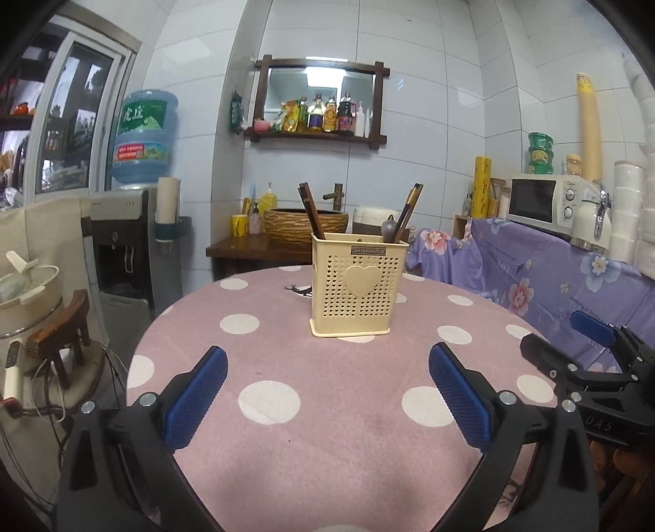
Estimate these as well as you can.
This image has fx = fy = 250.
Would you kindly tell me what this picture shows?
Robot grippers with blue pads face a round table with a pink polka-dot cover and a utensil holder, in a white-tiled room with a water dispenser, a mirror and a microwave.
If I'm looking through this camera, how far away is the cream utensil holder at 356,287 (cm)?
about 37.2 cm
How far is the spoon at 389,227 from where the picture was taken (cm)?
about 39.9 cm
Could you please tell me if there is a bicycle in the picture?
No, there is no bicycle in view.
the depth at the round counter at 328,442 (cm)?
about 20.2 cm
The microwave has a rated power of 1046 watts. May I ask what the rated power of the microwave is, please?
The microwave's rated power is 1046 watts.
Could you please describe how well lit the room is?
Brightly and fairly evenly lit
